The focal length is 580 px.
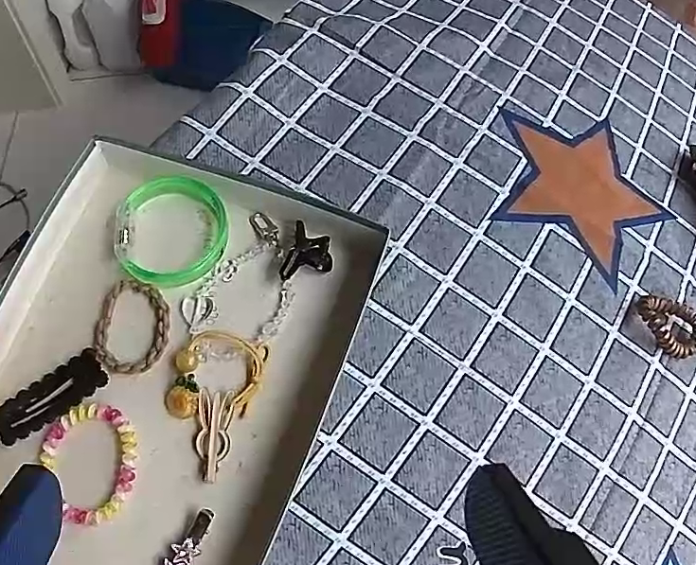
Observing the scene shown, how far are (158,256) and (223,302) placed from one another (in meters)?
0.055

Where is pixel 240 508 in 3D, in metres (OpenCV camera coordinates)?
(-0.059, 0.130, 0.312)

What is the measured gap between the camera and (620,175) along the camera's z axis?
434 mm

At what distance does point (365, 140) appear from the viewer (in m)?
0.421

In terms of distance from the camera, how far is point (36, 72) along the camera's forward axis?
978mm

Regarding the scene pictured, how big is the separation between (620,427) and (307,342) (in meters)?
0.219

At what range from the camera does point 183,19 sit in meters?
1.076

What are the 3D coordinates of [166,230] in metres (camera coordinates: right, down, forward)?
(-0.120, -0.035, 0.373)

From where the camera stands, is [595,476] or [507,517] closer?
[507,517]

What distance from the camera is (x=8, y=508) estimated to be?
0.285ft

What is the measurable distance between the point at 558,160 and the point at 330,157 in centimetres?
17.8

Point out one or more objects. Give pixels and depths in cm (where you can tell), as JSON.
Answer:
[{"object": "star clip", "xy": [178, 558], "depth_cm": 29.1}, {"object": "brown coil hair tie", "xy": [670, 324]}, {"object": "table", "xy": [467, 71], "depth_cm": 45.0}]

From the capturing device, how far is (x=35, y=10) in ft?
2.989

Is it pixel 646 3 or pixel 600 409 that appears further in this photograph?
pixel 646 3

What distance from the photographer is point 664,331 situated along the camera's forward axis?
36.5 cm

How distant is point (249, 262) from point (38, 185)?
848 mm

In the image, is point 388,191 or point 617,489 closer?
point 617,489

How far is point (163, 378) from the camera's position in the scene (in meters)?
0.334
